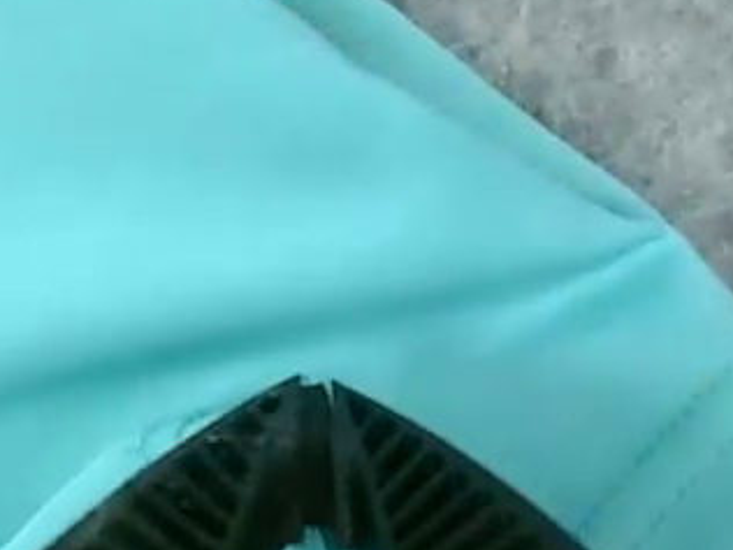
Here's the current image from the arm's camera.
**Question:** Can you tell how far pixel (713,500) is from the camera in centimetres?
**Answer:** Roughly 15.2 centimeters from the viewpoint.

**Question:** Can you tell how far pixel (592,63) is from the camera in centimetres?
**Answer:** Roughly 15.3 centimeters from the viewpoint.

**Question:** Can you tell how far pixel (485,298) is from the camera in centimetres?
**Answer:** Roughly 14.7 centimeters from the viewpoint.

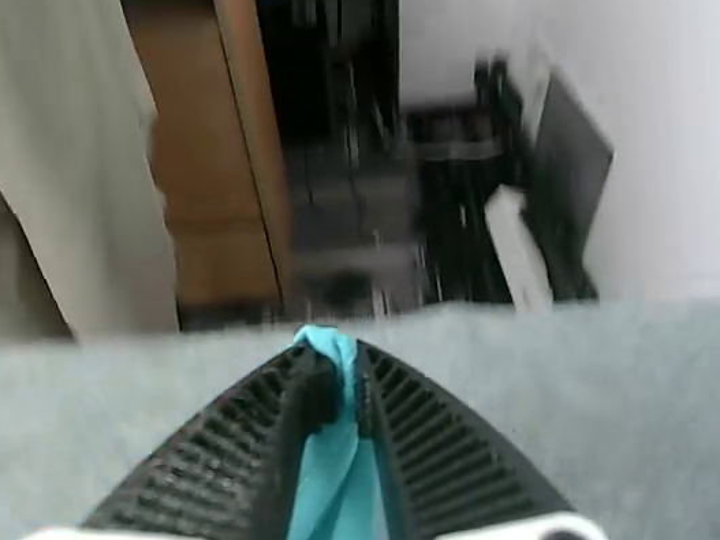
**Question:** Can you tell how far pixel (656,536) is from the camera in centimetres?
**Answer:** Roughly 27.6 centimeters from the viewpoint.

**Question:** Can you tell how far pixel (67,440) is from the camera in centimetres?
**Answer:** Roughly 34.0 centimeters from the viewpoint.

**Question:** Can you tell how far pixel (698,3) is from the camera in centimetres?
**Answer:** Roughly 62.9 centimeters from the viewpoint.

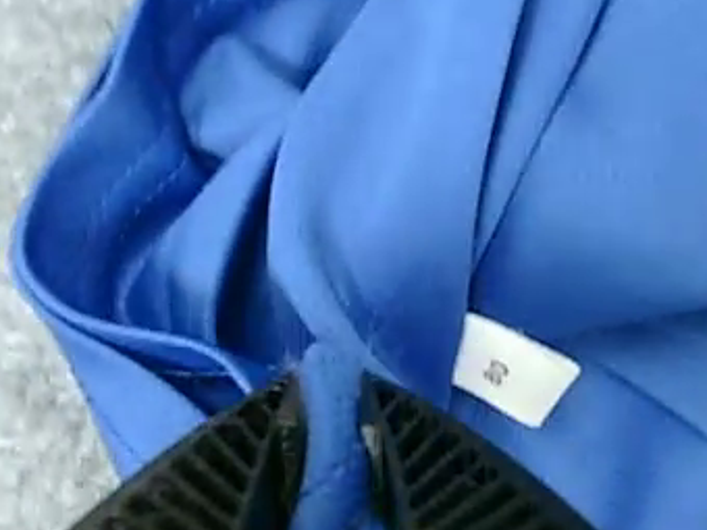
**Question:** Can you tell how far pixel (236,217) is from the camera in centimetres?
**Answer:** Roughly 14.3 centimeters from the viewpoint.

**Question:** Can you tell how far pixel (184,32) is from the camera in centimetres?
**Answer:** Roughly 14.1 centimeters from the viewpoint.

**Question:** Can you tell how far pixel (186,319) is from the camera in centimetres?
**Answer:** Roughly 14.9 centimeters from the viewpoint.

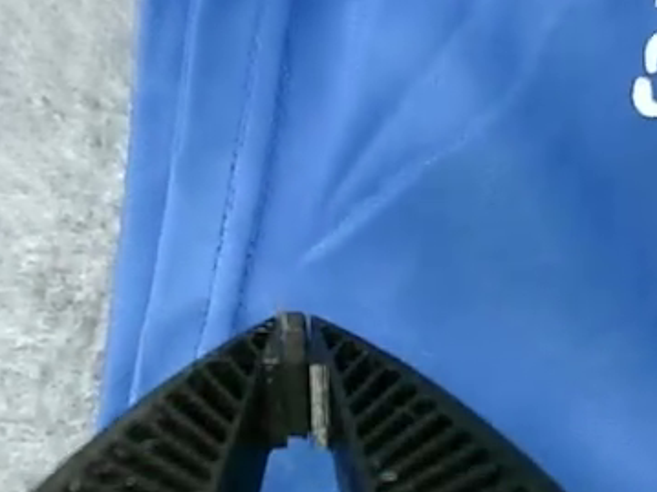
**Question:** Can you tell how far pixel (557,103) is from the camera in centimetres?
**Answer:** Roughly 13.8 centimeters from the viewpoint.

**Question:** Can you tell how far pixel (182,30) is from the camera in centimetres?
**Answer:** Roughly 14.1 centimeters from the viewpoint.

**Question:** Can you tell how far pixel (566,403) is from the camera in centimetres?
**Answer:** Roughly 15.1 centimeters from the viewpoint.

